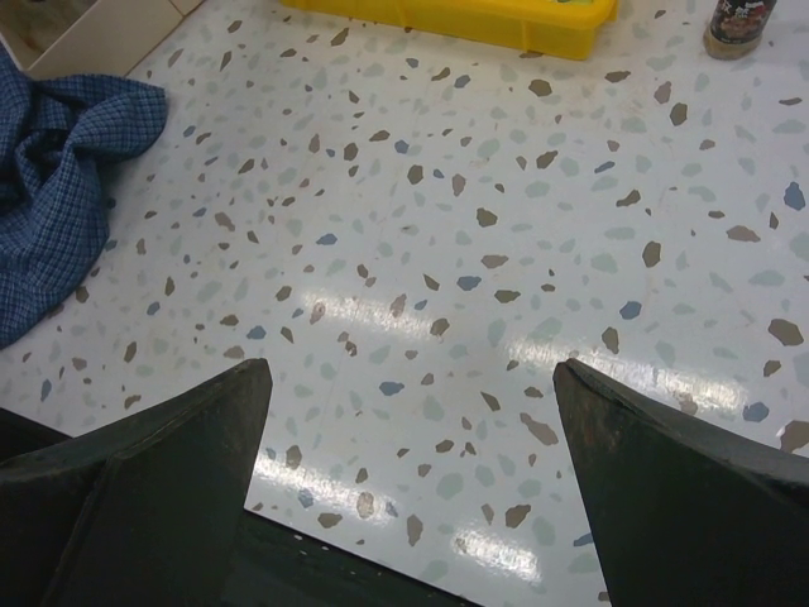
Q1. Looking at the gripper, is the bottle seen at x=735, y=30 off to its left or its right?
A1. right

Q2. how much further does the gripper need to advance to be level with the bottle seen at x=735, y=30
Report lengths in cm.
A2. about 30.9 centimetres

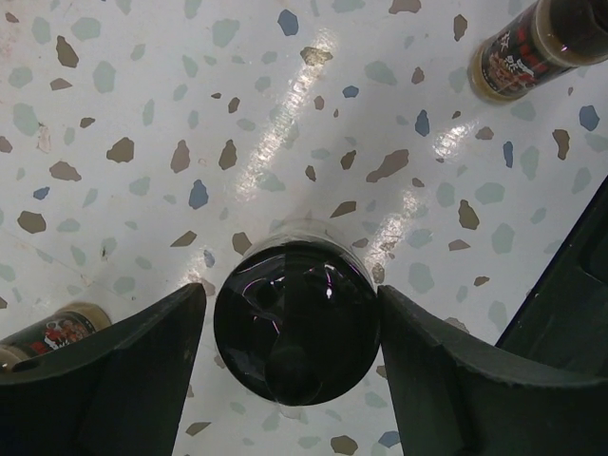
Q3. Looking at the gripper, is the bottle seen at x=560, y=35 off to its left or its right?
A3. right

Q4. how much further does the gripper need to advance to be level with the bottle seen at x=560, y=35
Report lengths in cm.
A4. about 7.7 centimetres

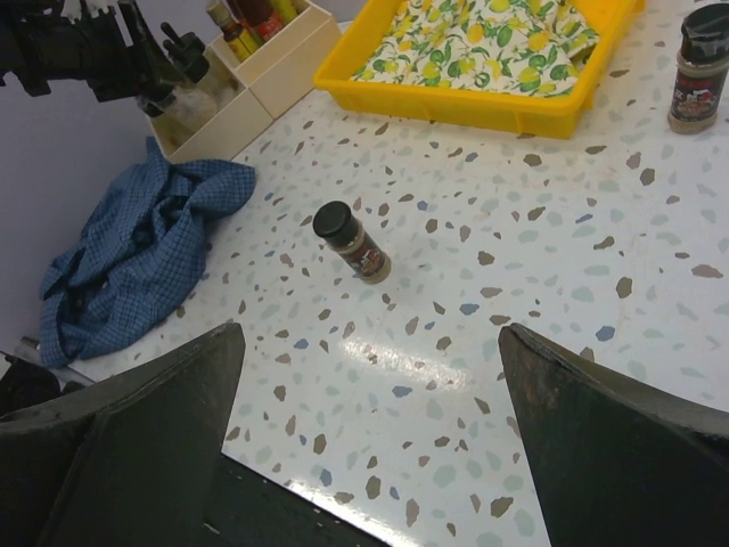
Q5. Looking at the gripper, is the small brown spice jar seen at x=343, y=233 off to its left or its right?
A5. left

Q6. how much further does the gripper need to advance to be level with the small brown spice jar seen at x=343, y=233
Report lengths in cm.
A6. about 21.9 centimetres

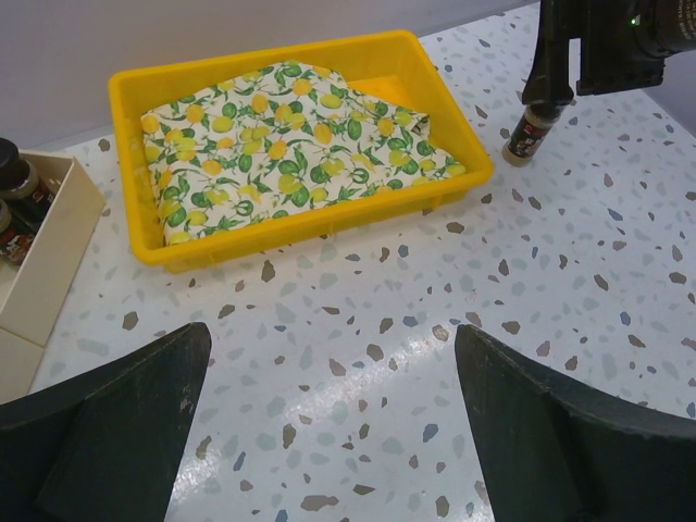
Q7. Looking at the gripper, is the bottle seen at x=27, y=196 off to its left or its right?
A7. left

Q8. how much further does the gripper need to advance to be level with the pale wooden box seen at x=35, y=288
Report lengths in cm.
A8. about 14.8 centimetres

